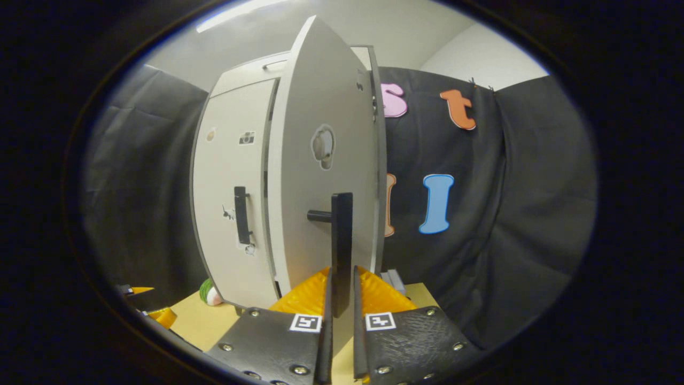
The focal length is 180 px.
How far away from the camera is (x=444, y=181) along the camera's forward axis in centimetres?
67.0

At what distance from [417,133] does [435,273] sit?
0.815m

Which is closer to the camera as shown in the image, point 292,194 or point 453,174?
point 292,194

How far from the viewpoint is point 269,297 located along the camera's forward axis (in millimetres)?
376

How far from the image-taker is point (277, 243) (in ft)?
0.379

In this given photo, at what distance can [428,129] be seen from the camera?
0.653m

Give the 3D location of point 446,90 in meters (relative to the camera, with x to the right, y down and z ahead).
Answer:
(0.545, -0.635, 0.608)

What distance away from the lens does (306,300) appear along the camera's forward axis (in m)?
0.087

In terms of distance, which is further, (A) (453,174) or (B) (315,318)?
(A) (453,174)

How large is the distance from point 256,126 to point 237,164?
0.106 m

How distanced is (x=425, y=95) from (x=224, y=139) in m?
0.868

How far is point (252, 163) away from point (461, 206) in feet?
2.769

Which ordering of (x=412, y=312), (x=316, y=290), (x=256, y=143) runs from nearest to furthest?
(x=412, y=312) → (x=316, y=290) → (x=256, y=143)

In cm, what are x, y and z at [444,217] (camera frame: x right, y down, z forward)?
(47.4, 11.2, 69.2)

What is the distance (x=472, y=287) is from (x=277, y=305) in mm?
1238

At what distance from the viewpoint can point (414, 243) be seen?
729 millimetres

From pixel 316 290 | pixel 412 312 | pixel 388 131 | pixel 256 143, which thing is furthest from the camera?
pixel 388 131

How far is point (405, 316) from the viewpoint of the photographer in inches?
2.40

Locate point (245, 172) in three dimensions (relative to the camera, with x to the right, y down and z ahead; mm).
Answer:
(-217, -61, 332)

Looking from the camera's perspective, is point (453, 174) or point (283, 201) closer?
point (283, 201)

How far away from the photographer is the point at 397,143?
677mm

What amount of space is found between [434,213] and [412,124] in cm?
46.6

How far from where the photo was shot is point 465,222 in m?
0.675
